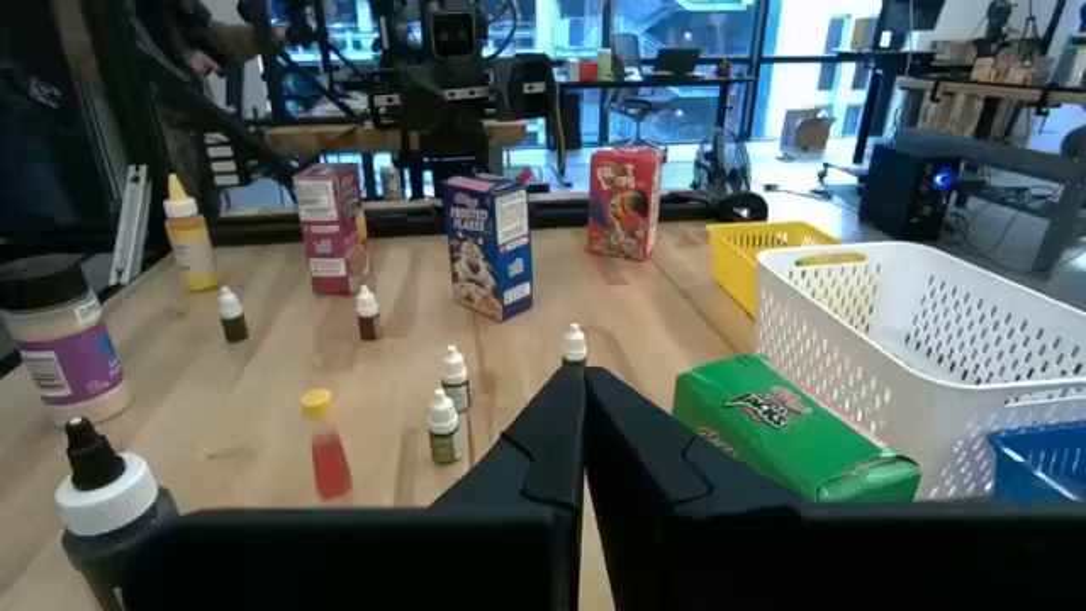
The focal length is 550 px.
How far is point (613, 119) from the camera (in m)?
4.855
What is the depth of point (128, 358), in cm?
45.7
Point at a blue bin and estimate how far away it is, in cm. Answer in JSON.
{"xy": [1042, 450], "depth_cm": 27.7}
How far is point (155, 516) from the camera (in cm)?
20.6
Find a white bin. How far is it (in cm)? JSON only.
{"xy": [922, 345], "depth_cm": 43.3}
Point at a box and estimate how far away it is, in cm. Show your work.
Location: (484, 197)
Edge pixels: (482, 176), (495, 318)
Span in pixels = √((495 − 482)² + (318 − 176)²) = 143 px
Actual span ≈ 12.8 cm
Distance from the camera = focal length × actual span / span in pixels = 550 × 12.8 / 143 = 49.2 cm
